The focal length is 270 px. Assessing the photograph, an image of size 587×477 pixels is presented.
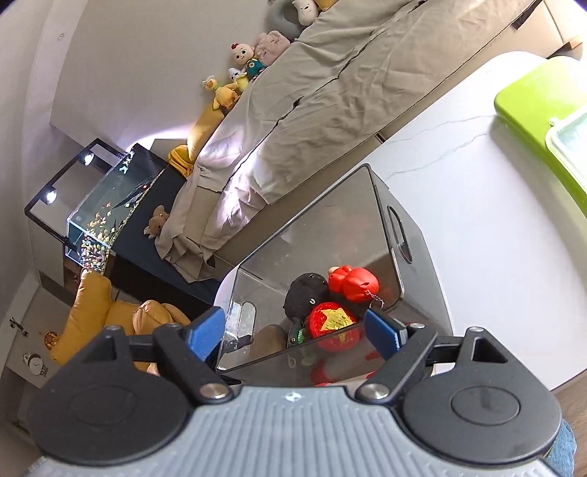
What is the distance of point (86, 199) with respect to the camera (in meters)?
1.366

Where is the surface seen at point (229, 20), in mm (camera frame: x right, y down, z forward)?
(-393, -1400, 1207)

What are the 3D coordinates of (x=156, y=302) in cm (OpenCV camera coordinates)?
(-54.0, 21.4, 96.8)

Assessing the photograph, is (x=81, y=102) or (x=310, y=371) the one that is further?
(x=81, y=102)

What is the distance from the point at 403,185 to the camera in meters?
0.461

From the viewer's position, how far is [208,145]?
5.437 ft

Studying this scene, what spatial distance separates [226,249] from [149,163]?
1.152 m

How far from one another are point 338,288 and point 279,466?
0.366 metres

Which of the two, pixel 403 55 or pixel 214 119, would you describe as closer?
pixel 403 55

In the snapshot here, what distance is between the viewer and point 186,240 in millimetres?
1414

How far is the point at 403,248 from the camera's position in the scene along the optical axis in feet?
0.801

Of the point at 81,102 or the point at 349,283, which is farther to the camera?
the point at 81,102

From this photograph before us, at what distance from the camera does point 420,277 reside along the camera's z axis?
244 mm

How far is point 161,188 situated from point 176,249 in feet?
1.956

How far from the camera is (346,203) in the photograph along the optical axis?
0.365m

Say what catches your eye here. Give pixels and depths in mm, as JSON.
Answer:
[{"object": "white marble-look table", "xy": [477, 206], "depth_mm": 311}]

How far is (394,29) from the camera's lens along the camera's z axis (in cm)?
81.6

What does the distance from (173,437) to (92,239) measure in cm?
172.2
